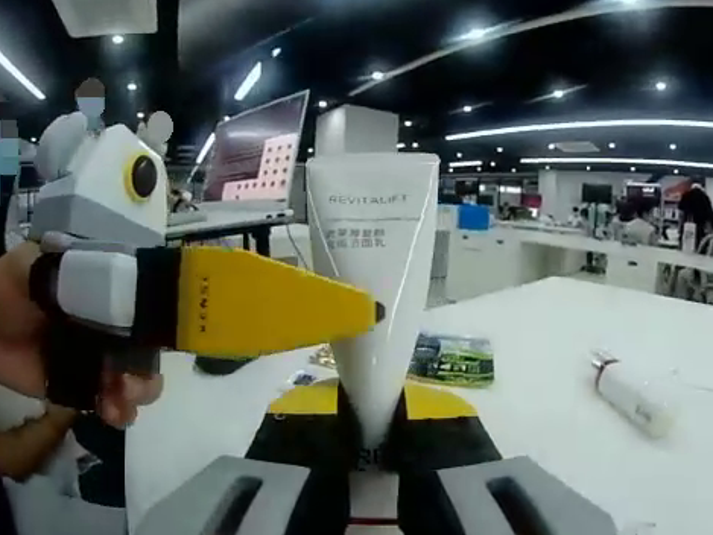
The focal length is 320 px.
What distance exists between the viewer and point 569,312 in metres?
0.580

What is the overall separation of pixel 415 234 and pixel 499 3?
3.079 m

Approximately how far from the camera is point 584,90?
9.611ft

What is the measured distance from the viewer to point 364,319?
0.092 meters

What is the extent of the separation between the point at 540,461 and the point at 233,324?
10.80 inches

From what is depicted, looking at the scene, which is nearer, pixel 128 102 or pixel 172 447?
pixel 172 447

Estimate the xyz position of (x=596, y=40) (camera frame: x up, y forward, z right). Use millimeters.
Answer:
(2195, 1871, 2342)

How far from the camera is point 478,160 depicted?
17.297 ft

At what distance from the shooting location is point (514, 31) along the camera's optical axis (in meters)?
2.047

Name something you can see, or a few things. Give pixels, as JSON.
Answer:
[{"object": "white tube", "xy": [371, 286]}]

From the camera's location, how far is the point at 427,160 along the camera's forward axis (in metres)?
0.129

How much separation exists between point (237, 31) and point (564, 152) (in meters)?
6.130

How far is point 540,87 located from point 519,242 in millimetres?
2618

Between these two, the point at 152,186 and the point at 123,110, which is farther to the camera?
the point at 123,110

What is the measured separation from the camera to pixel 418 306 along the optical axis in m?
0.112

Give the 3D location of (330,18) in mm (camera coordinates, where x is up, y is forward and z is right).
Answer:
(2424, 2460, -294)

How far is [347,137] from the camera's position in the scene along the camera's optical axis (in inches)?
176.74
